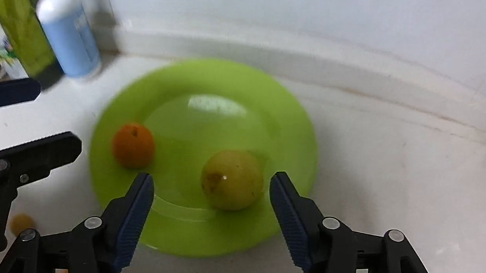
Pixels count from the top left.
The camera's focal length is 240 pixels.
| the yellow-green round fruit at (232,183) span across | 0.046 m |
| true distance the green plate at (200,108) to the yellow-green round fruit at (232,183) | 0.118 m |
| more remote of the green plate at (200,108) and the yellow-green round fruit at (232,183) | the green plate |
